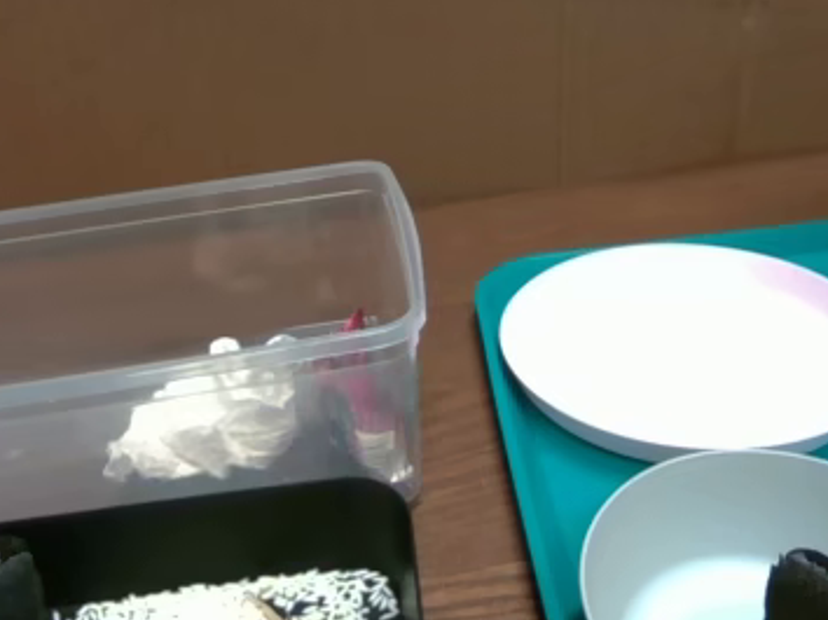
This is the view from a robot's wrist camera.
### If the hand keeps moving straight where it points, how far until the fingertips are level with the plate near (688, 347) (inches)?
11.0 in

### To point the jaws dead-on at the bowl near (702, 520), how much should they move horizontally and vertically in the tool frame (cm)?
right: 10.6 cm / down: 11.4 cm

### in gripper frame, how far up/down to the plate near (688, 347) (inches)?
down: 4.7 in

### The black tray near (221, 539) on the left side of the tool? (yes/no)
yes

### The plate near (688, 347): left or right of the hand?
right

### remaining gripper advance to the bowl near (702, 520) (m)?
0.140 m

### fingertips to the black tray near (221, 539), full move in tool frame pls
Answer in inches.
left: 2.8 in / down: 5.2 in / forward: 5.9 in

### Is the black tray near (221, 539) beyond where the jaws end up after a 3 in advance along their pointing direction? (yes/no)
yes

